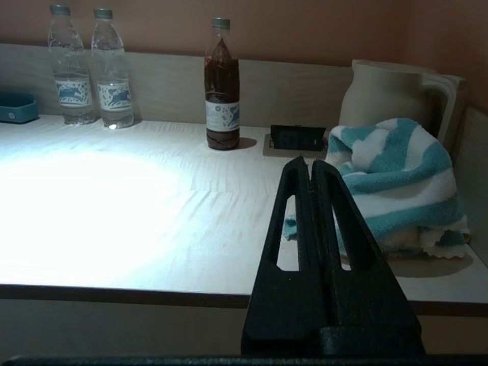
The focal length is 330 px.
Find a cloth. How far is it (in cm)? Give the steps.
Location: (390, 159)
Opposite edges: (368, 127), (449, 257)
Apparent size = √((449 − 368)² + (257 − 127)²) = 153 px
Physical size ≈ 18.2 cm
Depth = focal length × physical size / apparent size = 330 × 18.2 / 153 = 39.3 cm
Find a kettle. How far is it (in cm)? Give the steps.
Location: (392, 88)
Opposite edges: (349, 88), (460, 115)
Apparent size = √((460 − 349)² + (115 − 88)²) = 114 px
Physical size ≈ 16.3 cm
Depth = focal length × physical size / apparent size = 330 × 16.3 / 114 = 47.2 cm
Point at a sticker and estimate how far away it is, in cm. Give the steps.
Location: (222, 113)
Opposite edges: (206, 116), (239, 116)
Apparent size = 239 − 206 = 33 px
Physical size ≈ 6.0 cm
Depth = focal length × physical size / apparent size = 330 × 6.0 / 33 = 60.0 cm
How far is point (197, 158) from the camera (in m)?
0.597
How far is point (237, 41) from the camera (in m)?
0.715
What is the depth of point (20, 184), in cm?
47.2
